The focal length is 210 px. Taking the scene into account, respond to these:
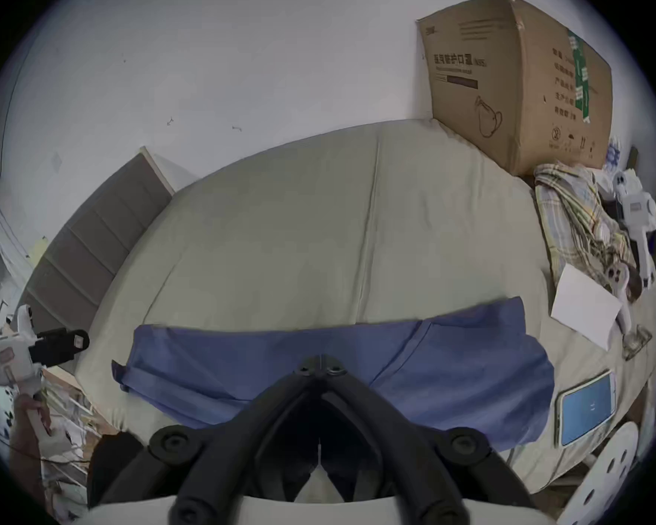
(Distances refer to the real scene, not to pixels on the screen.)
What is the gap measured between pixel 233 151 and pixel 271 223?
0.758 metres

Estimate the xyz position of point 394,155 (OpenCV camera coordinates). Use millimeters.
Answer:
(190, -303, 534)

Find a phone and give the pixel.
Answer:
(585, 407)

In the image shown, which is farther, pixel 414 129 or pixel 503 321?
pixel 414 129

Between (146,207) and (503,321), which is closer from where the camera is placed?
(503,321)

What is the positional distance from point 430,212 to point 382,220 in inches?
3.68

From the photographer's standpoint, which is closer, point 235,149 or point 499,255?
point 499,255

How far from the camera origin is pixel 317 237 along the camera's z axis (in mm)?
381

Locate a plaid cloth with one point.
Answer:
(573, 212)

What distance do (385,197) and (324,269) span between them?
207 mm

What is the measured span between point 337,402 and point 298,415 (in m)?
0.016

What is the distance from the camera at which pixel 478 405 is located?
0.493 ft

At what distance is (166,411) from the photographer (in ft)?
0.705

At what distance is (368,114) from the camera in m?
0.793

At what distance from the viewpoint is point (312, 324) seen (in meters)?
0.272

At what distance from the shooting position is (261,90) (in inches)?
27.56

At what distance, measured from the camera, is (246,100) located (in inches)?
28.63

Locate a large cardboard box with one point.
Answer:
(506, 79)

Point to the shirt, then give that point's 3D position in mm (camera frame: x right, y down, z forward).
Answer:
[234,353], at (-133, 129, 264)

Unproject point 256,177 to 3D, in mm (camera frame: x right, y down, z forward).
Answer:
(-248, -299, 676)

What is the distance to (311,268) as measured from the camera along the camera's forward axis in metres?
0.337
